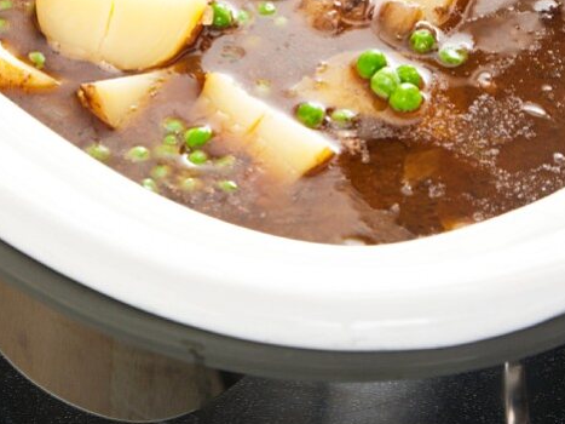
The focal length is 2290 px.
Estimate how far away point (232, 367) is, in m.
0.590
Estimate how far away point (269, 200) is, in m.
0.686
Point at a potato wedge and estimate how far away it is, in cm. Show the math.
Position in the image: (116, 17)
Edge pixels: (35, 6), (199, 30)
Span in pixels = sqrt((199 - 35)^2 + (30 - 6)^2) = 166 px
Physical span: about 5.3 cm
Distance from the camera = focal length * physical span / span in pixels = 2290 * 5.3 / 166 = 73.1 cm
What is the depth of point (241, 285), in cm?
57.2
